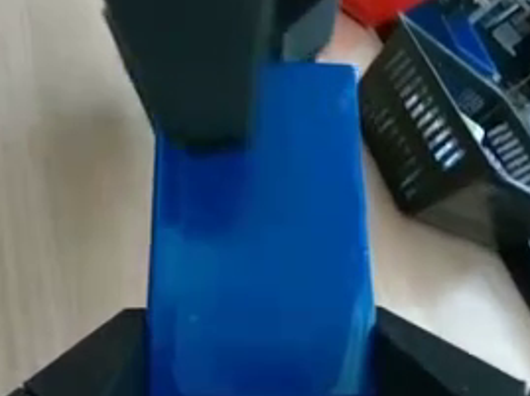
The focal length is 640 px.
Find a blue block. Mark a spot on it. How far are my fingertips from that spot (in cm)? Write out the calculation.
Where the fingertips would meet: at (252, 332), depth ≈ 10.9 cm
Blue block: at (261, 286), depth ≈ 9.8 cm
Ahead = object depth - fingertip depth = 9.8 - 10.9 = -1.1 cm
Right of the fingertips ≈ 0.0 cm
Down from the fingertips ≈ -0.9 cm
Distance = √(ahead² + right² + down²) = √((-1.1)² + 0.0² + (-0.9)²) = 1.4 cm
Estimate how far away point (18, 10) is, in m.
0.20
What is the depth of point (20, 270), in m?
0.15
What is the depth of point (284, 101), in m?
0.11
